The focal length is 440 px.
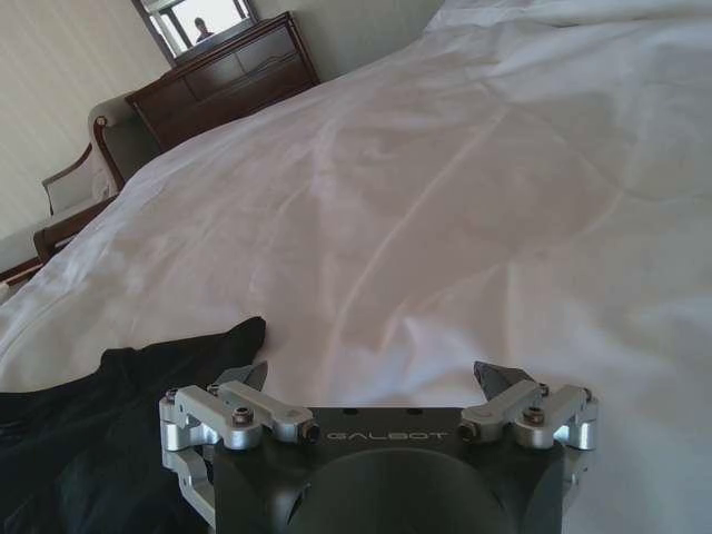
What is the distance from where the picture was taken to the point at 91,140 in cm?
261.1

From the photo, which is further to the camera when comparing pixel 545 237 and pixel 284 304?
pixel 284 304

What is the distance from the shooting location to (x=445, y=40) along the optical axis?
99.2cm

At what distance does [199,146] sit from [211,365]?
1.01 metres

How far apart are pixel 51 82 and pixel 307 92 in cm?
281.5

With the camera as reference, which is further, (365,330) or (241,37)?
(241,37)

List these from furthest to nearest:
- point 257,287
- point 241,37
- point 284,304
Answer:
point 241,37, point 257,287, point 284,304

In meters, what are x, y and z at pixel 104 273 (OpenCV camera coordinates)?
(-0.352, 0.004, 0.618)

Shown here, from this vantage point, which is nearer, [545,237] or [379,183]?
[545,237]

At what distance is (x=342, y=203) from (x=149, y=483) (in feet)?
1.05

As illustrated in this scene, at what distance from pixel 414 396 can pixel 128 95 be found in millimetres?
3122

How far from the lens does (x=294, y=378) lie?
29.2cm

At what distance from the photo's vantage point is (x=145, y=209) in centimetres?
82.7

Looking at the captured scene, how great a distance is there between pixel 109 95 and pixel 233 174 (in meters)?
3.02

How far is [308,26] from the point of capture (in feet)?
9.81

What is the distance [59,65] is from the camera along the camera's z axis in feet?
9.96

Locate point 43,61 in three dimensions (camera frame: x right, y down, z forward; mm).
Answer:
(-2149, -1462, 3024)

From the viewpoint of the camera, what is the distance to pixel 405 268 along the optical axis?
0.34 m

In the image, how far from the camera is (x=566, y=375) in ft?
0.65

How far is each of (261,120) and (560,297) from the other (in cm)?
106.2

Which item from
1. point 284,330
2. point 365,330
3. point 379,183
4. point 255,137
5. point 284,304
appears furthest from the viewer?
point 255,137

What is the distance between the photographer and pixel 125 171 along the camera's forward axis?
2.75 metres

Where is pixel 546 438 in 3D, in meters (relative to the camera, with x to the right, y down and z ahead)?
(0.052, 0.045, 0.116)
